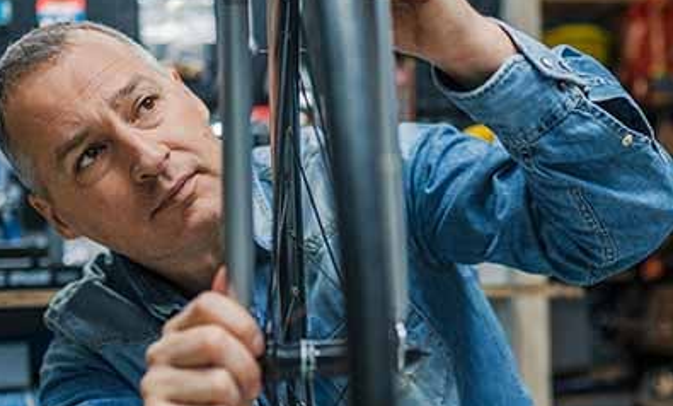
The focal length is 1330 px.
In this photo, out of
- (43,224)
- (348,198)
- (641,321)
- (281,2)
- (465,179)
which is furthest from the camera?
(641,321)

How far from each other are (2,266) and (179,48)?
558mm

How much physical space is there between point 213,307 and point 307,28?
0.28 metres

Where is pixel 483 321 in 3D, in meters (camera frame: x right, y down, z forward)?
(0.16, 0.13, 1.46)

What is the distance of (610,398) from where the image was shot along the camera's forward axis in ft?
14.0

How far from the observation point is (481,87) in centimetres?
114

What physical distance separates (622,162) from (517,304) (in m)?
1.58

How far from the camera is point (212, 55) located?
2709mm

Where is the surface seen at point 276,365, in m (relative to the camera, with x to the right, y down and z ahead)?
(-0.04, 0.11, 0.91)

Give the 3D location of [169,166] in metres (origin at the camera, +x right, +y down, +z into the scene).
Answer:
(-0.16, -0.04, 1.30)

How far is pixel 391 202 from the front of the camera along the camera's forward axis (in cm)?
81

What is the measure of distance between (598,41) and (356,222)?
503 cm

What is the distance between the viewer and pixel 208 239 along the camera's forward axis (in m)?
1.35

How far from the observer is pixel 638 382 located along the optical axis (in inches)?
226

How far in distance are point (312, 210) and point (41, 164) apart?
0.30 metres

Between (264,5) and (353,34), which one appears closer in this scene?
(353,34)

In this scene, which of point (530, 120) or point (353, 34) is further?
point (530, 120)

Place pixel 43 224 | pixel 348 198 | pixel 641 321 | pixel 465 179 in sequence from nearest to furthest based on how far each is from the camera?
pixel 348 198
pixel 465 179
pixel 43 224
pixel 641 321

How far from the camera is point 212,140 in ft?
4.43

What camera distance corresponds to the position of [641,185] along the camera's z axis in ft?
4.03

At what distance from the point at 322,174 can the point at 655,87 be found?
4.00 m

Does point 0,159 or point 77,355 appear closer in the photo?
point 77,355

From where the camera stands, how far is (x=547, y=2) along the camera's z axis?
5.65 meters
